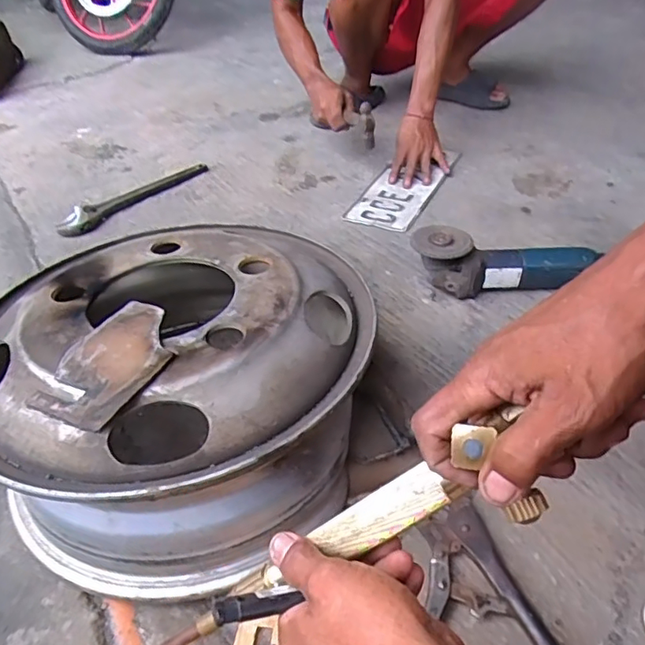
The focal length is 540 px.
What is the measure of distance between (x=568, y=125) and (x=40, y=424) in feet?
4.717

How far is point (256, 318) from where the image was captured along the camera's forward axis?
523 mm

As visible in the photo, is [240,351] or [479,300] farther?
[479,300]

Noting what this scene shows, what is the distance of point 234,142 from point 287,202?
1.348 feet

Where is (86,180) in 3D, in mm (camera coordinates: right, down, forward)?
(-584, -350, 1341)

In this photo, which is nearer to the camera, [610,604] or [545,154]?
[610,604]

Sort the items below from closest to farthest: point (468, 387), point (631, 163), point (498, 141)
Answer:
point (468, 387) < point (631, 163) < point (498, 141)

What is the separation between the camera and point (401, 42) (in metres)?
1.343

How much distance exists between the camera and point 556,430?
0.248m

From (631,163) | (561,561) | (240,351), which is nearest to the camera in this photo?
(240,351)

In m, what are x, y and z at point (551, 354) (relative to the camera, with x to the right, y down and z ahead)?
(0.110, 0.015, 0.259)

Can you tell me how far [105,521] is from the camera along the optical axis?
1.604ft

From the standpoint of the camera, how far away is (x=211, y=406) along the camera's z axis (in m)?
0.451

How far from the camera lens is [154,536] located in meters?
0.490

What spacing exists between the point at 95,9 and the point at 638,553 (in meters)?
2.710

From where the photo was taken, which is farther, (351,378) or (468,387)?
(351,378)

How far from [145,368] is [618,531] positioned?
50.5 centimetres

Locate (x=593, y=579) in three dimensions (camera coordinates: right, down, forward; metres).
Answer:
(0.265, 0.252, 0.530)

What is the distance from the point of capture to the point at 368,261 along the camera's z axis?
3.232 ft

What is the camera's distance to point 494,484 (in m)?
0.270

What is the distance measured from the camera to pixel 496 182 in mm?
1213

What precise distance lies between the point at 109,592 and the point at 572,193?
1109mm

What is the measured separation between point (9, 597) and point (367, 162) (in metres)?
1.110
